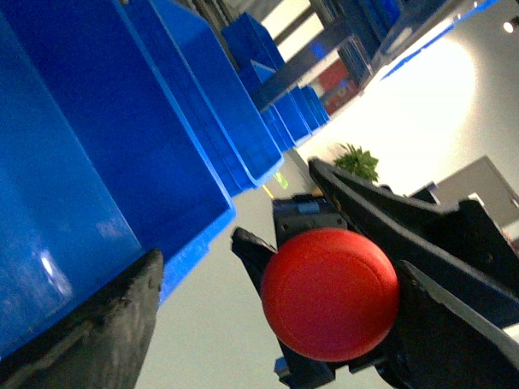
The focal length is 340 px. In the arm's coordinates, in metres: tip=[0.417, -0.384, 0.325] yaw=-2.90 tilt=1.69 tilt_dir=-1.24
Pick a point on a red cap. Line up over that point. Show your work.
Red cap: at (330, 294)
Where the gripper would land: (274, 259)
Offset right in the image ≈ 0.013 m
Offset up in the image ≈ -0.011 m
Image right, in the arm's axes = (cos(yaw), sin(yaw)) = (cos(-2.90), sin(-2.90)) = (-0.971, -0.239)
Image up, in the arm's axes = (-sin(yaw), cos(yaw)) = (0.239, -0.971)
Move = offset right × image right + offset up × image up = 0.013 × (-0.971, -0.239) + (-0.011) × (0.239, -0.971) = (-0.015, 0.008) m
Goal = tip + move = (0.417, -0.384) + (-0.015, 0.008) = (0.402, -0.376) m
Length of the move = √((-0.015)² + 0.008²) = 0.017 m
Lined up already (within 0.02 m)? 0.017 < 0.02, so yes
